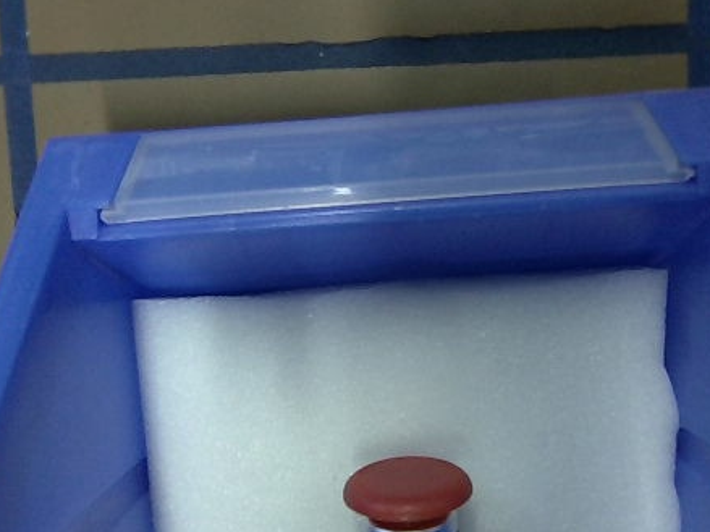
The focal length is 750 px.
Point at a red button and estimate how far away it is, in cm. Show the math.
Location: (406, 494)
Edges: (343, 493), (471, 493)
Apparent size = 471 - 343 = 128 px
Physical size ≈ 3.7 cm
Distance from the camera = focal length * physical size / apparent size = 750 * 3.7 / 128 = 21.7 cm
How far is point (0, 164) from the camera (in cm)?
26.4
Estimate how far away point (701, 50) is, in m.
0.26
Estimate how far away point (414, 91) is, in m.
0.26
